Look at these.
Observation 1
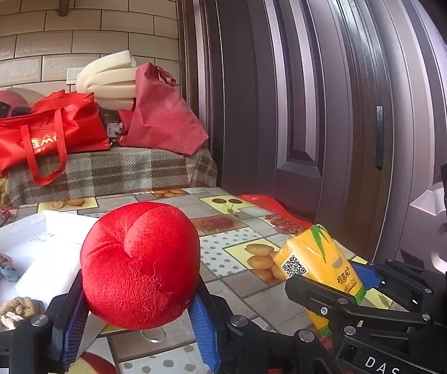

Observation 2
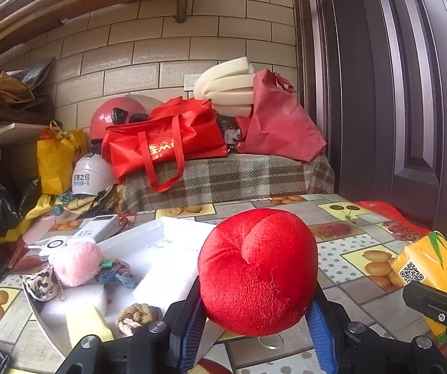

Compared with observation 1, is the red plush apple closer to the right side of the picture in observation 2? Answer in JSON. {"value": "yes"}
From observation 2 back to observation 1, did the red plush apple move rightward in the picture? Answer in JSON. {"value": "no"}
